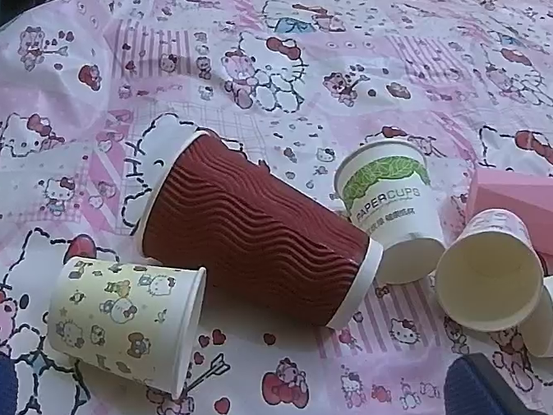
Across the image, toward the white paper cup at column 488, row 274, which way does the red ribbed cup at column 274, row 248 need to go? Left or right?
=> Right
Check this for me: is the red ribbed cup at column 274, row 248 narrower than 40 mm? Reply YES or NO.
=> NO
